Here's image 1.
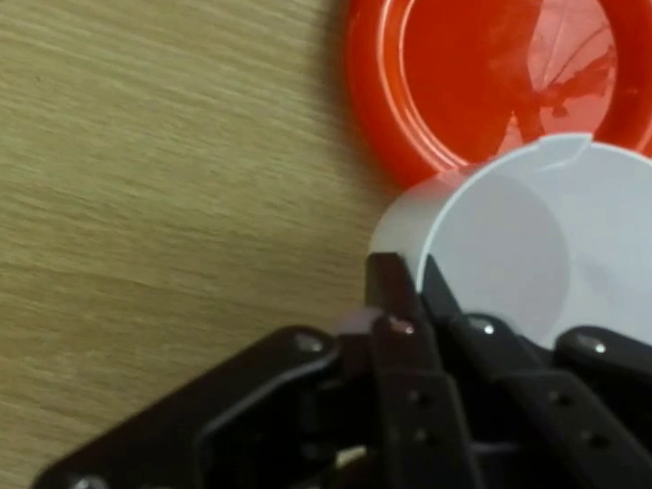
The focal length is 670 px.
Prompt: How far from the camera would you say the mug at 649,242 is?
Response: The distance between the lens and the mug at 649,242 is 19.4cm.

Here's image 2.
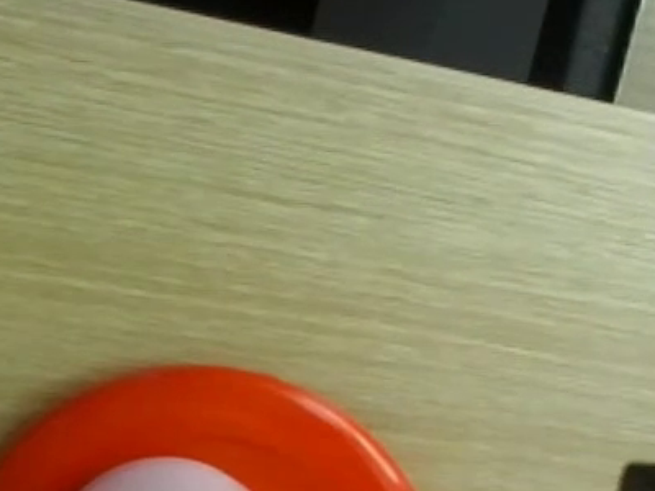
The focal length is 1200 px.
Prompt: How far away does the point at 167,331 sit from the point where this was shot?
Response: The depth of the point at 167,331 is 32.6cm.

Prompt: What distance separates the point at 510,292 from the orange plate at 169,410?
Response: The segment joining the point at 510,292 and the orange plate at 169,410 has a length of 10.0cm.

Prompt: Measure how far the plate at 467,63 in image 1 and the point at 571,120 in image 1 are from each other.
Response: The distance of the plate at 467,63 in image 1 from the point at 571,120 in image 1 is about 4.8cm.

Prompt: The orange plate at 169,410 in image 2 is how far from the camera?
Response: The orange plate at 169,410 in image 2 sits 31.8cm from the camera.

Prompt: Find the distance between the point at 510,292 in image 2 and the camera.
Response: The camera sees the point at 510,292 in image 2 at a depth of 35.0cm.

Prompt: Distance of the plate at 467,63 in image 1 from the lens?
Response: The plate at 467,63 in image 1 appears at a camera distance of 25.6cm.

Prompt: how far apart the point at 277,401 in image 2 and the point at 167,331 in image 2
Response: The Euclidean distance from the point at 277,401 in image 2 to the point at 167,331 in image 2 measures 3.5cm.

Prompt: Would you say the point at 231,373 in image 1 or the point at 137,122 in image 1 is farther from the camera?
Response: Checking the point at 231,373 in image 1 against the point at 137,122 in image 1, the farther from the camera turns out to be the point at 137,122 in image 1.

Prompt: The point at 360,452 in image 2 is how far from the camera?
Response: The camera is separated from the point at 360,452 in image 2 by 33.2cm.

